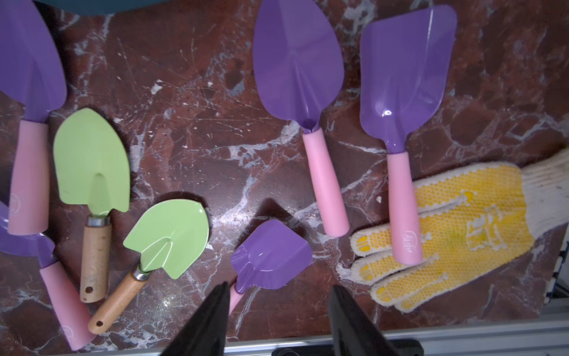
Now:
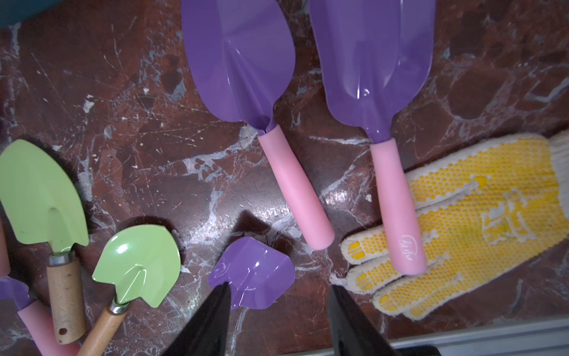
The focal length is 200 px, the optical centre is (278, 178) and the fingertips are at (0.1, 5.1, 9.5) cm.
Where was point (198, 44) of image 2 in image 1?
[267, 52]
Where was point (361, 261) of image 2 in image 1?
[366, 254]
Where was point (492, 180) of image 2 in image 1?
[477, 196]
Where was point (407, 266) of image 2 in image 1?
[407, 258]
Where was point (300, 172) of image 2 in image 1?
[331, 169]
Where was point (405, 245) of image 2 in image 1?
[407, 239]
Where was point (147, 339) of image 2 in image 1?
[157, 312]
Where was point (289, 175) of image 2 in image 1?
[322, 170]
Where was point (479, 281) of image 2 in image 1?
[460, 281]
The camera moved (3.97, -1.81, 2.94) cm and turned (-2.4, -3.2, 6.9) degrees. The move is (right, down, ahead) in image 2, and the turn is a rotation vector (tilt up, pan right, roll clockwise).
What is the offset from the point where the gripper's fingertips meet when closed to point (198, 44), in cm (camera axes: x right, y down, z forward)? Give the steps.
Same point in image 1: (267, 52)
Lens distortion: small
Corrected for the turn = (267, 52) rotated by (2.4, 3.2, -6.9) degrees = (262, 42)
Parallax in x = 262 - 198 = 64 px
Pixels from centre = 262 - 278 = -16 px
Depth = (focal length · move right - pixels from centre · move ahead) / parallax = (200 · 3.97 - (-16) · 2.94) / 64 = (794 - (-47.04)) / 64 = 841.04 / 64 = 13.1 cm
Right of the camera ≈ -5.2 cm
Down from the camera ≈ -8.2 cm
Offset = (right, down, depth) - fingertips = (-5.2, -8.2, 13.1) - (0.1, 5.1, 9.5) = (-5.3, -13.3, 3.6) cm
If I closed now, would that point be between the fingertips? no
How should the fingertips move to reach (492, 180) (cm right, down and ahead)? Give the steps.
Same point in image 1: (477, 196)
Lens distortion: small, but non-square pixels can throw off triangulation
Depth by eye ≈ 16.1 cm
Right of the camera = (x - centre x) · depth / focal length = (492 - 278) · 16.1 / 200 = 17.2 cm
Down from the camera = (y - centre y) · depth / focal length = (180 - 178) · 16.1 / 200 = 0.2 cm
Offset = (right, down, depth) - fingertips = (17.2, 0.2, 16.1) - (0.1, 5.1, 9.5) = (17.1, -4.9, 6.6) cm
If I closed now, would that point be between the fingertips? no
